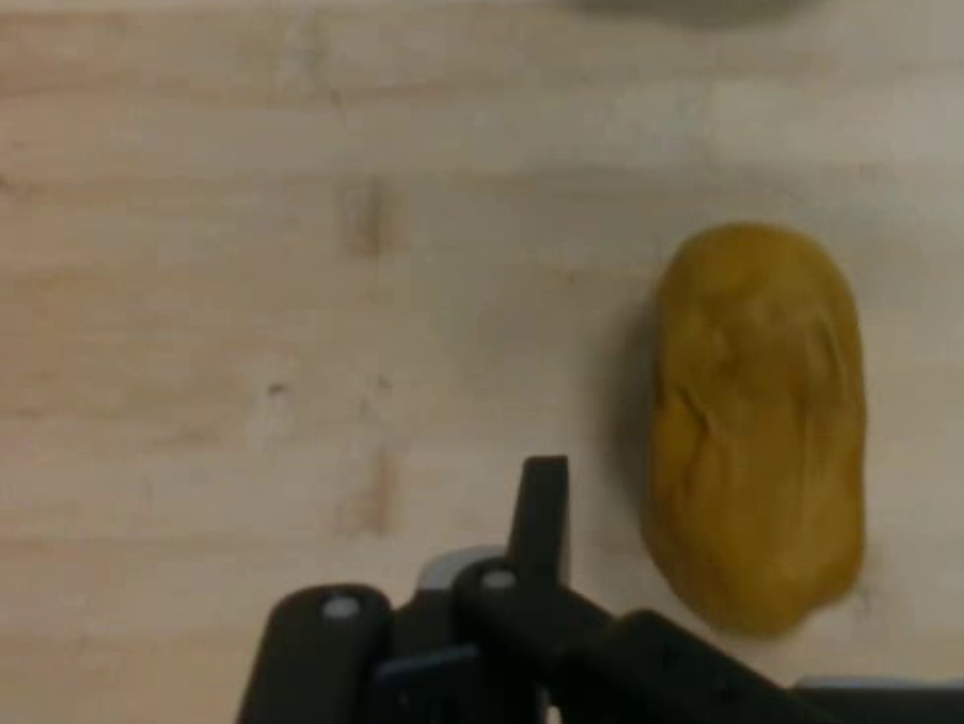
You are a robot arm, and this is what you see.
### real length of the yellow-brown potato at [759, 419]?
Based on the photo, the length of the yellow-brown potato at [759, 419] is estimated at 0.092 metres.

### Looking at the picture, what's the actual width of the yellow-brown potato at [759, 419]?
The estimated width of the yellow-brown potato at [759, 419] is 0.046 metres.

